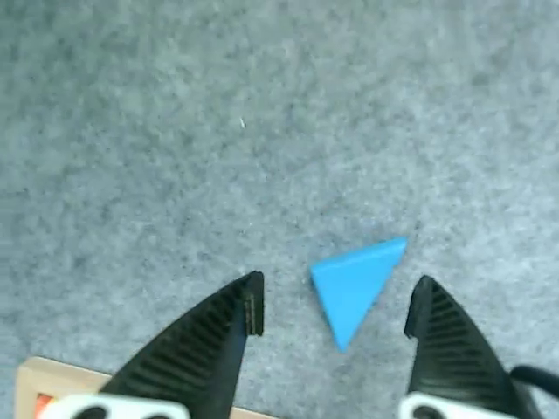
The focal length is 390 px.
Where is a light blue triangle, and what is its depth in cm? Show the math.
Position in the image: (355, 281)
Endpoints: (320, 262), (377, 296)
Size in pixels = √((377 - 320)² + (296 - 262)²) = 66 px
Real size ≈ 2.3 cm
Distance = focal length × real size / size in pixels = 390 × 2.3 / 66 = 13.6 cm
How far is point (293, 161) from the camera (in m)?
0.139
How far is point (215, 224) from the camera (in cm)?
14.6
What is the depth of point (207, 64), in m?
0.136
